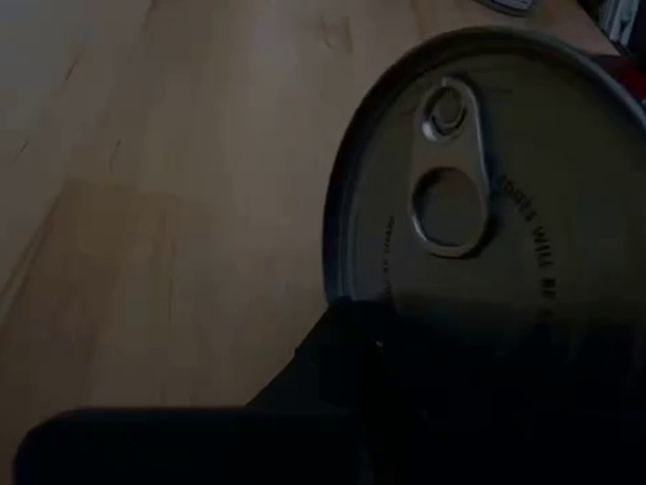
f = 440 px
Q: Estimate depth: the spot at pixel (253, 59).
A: around 18.4 centimeters
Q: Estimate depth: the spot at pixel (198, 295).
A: around 10.9 centimeters
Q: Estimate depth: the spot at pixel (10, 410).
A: around 8.4 centimeters
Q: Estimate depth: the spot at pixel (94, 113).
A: around 13.7 centimeters
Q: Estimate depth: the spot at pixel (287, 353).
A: around 10.8 centimeters
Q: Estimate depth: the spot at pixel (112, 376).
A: around 9.2 centimeters
